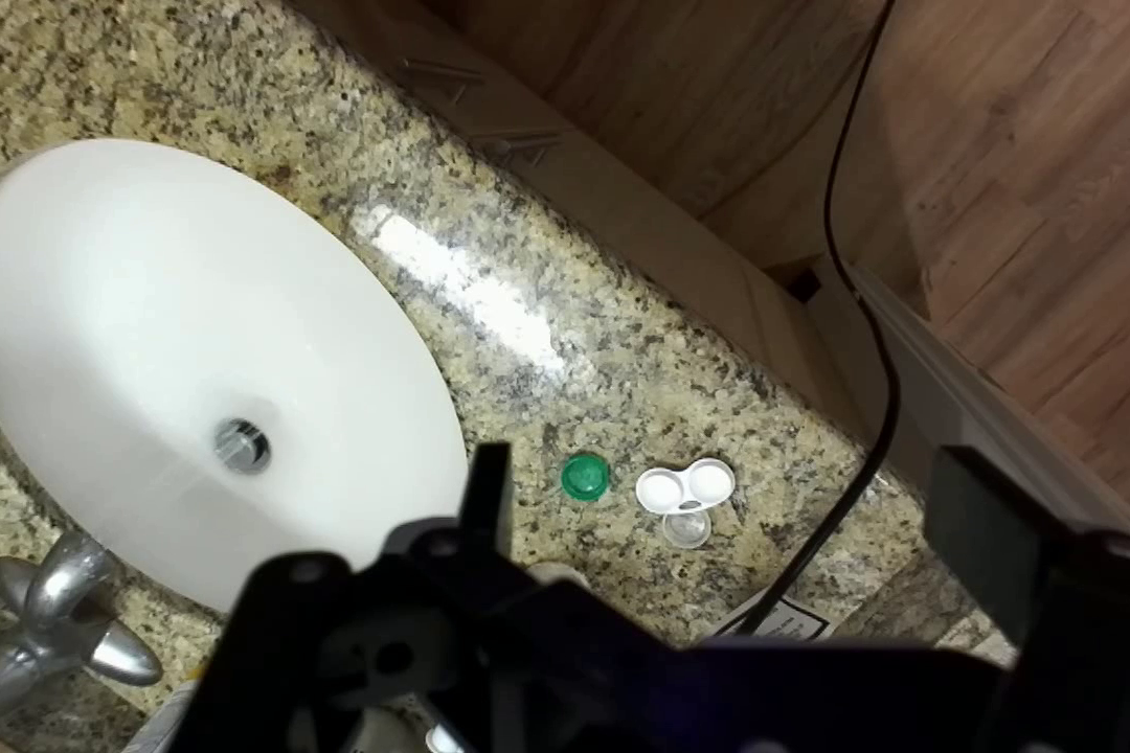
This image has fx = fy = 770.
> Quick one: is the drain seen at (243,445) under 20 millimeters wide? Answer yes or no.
no
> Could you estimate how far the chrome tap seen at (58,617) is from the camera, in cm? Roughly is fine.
Somewhere near 56 centimeters.
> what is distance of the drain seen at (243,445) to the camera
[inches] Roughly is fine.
That's 21 inches.
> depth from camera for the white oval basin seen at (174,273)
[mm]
519 millimeters or so.
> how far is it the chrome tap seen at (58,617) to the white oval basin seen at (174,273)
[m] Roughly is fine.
0.27 meters or so.
